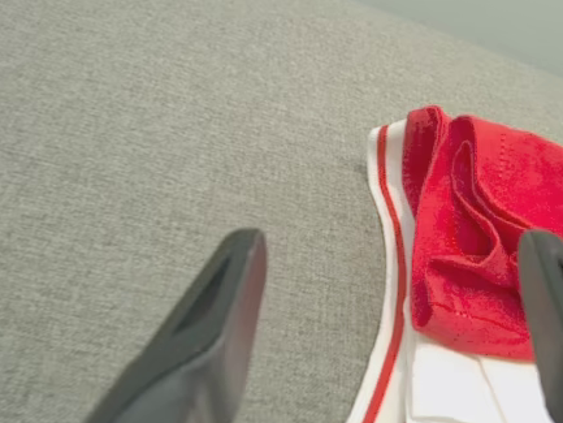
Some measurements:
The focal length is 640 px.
estimated 3D distance, the point at x=286, y=307 to the point at x=99, y=322 (millimeters) ... 55
estimated 3D distance, the point at x=436, y=17 to the point at x=542, y=116 (millimeters) ... 378
estimated 3D distance, the point at x=141, y=162 to the point at x=429, y=398 (millimeters) ... 126
the point at x=542, y=116 range from camera (millimeters) ... 355
